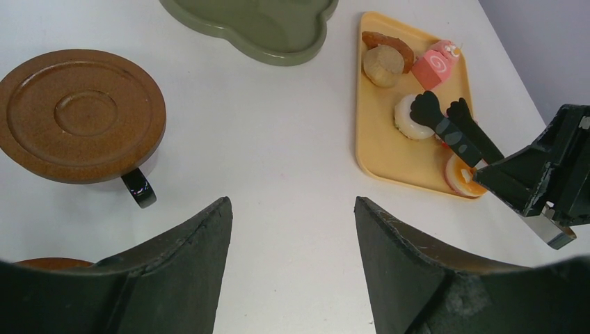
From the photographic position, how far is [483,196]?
18.29 inches

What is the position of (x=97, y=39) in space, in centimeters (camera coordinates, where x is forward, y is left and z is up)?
(34.4, 23.2, 15.0)

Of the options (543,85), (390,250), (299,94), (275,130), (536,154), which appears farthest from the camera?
(543,85)

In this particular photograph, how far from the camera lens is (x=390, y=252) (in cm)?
9.4

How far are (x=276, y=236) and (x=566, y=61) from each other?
0.685m

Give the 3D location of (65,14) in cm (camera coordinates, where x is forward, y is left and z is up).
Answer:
(34.1, 26.6, 17.6)

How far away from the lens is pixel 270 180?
14.05 inches

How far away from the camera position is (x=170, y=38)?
0.376 metres

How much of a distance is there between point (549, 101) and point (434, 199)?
432 millimetres

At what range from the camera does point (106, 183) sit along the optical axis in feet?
0.968

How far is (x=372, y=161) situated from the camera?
0.414 m

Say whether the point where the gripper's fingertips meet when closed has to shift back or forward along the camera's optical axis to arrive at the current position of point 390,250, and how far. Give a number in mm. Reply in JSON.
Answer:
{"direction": "back", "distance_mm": 55}

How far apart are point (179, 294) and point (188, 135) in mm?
285

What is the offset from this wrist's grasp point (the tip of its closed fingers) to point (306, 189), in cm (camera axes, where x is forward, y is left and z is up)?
(21.8, -1.4, -0.9)

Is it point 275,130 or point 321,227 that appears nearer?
point 321,227

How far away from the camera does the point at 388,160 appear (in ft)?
1.391

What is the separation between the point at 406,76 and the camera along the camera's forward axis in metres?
0.500

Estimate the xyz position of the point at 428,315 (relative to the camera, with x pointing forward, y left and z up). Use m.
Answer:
(0.068, -0.030, -0.034)

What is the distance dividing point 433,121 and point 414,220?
0.440 ft

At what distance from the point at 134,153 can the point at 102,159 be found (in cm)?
2.1

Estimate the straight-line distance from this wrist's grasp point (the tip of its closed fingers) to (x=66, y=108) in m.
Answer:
0.194

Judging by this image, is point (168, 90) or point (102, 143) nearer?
point (102, 143)

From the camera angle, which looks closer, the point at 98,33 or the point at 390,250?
the point at 390,250

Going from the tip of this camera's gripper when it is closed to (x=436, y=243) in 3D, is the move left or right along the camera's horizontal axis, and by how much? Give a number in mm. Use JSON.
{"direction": "right", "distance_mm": 44}

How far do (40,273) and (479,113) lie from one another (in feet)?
2.053

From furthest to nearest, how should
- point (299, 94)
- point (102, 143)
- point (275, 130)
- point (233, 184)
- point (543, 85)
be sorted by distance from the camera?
point (543, 85) → point (299, 94) → point (275, 130) → point (233, 184) → point (102, 143)

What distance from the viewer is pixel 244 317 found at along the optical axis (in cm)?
29.7
